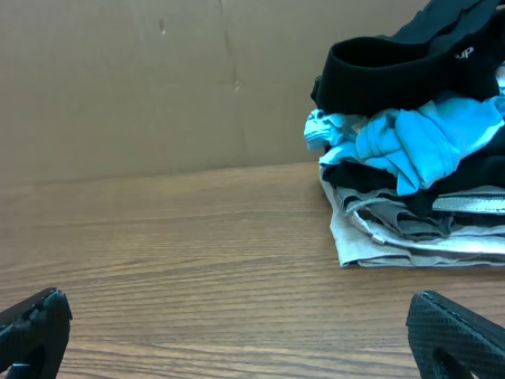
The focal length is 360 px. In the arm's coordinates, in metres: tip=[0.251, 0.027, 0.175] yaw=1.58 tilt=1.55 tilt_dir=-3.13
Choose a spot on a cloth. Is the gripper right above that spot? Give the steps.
Cloth: pixel (387, 72)
Spot straight below the gripper: below the picture
Error right in the picture ~ 0.119 m
Error up in the picture ~ 0.231 m
Picture right, in the arm's axes = (cos(yaw), sin(yaw)) = (cos(1.58), sin(1.58)) = (-0.009, 1.000)
Picture up, in the arm's axes = (-sin(yaw), cos(yaw)) = (-1.000, -0.009)
Move = error right * picture right + error up * picture up = 0.119 * (-0.009, 1.000) + 0.231 * (-1.000, -0.009) = (-0.232, 0.117) m
Target = tip + move = (0.251, 0.027) + (-0.232, 0.117) = (0.019, 0.144) m
Length of the move = sqrt((-0.232)**2 + 0.117**2) = 0.260 m
Lined up (within 0.02 m)? 0.260 >= 0.02, so no
